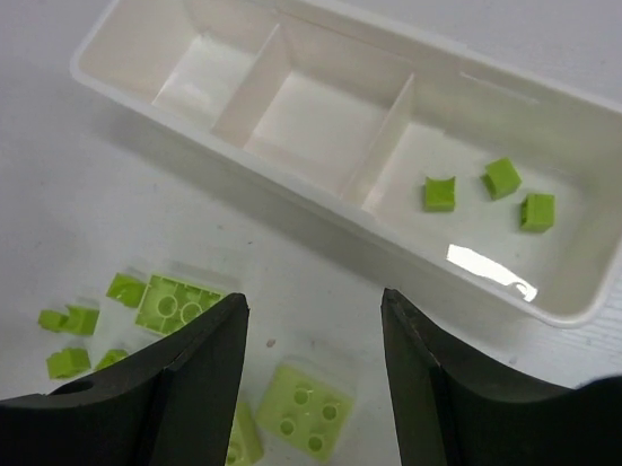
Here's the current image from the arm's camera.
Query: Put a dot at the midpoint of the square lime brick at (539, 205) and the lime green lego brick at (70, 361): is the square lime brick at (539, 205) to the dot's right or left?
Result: right
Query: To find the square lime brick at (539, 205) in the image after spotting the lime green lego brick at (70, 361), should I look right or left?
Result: right
